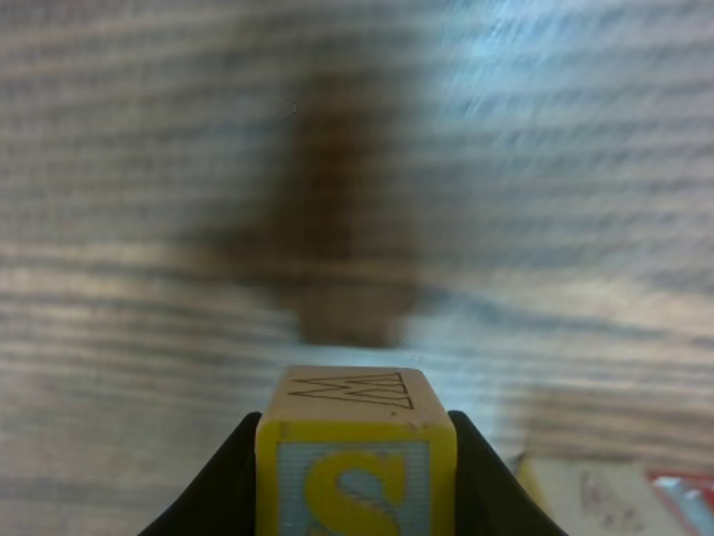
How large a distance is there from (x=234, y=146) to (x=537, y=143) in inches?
2.62

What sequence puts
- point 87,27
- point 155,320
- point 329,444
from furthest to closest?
point 155,320
point 87,27
point 329,444

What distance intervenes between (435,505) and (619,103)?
88 mm

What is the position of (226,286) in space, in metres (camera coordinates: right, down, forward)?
(-0.032, 0.005, 0.118)

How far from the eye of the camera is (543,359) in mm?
120

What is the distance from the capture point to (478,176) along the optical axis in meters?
0.107

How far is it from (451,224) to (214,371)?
7.0 centimetres

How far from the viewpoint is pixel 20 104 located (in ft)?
0.348

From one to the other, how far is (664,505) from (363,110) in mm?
116

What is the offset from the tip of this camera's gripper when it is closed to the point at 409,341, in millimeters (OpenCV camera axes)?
(16, -16, 25)

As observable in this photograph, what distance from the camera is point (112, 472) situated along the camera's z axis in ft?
0.447

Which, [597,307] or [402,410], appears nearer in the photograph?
[402,410]

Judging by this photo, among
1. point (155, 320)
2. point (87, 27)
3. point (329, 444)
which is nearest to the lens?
point (329, 444)

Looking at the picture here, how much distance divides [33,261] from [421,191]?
0.096 metres

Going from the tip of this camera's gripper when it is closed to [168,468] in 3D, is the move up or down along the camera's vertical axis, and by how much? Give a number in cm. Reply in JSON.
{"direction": "down", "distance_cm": 2.3}

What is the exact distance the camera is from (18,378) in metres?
0.128

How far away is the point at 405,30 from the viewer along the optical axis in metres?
0.099

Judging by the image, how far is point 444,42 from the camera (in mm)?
100

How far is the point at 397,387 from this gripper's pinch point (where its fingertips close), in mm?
16

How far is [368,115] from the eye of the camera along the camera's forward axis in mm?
104

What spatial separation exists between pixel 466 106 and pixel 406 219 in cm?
2.7

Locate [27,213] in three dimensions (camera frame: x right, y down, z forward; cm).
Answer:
(-7.9, -1.3, 11.4)

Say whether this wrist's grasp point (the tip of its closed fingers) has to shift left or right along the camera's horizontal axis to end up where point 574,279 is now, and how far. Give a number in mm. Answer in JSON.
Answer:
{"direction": "right", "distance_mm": 54}

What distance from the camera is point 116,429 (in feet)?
0.432

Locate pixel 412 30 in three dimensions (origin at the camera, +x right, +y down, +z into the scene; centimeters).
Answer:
(1.1, -4.9, 9.9)

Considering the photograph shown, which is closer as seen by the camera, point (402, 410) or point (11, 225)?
point (402, 410)
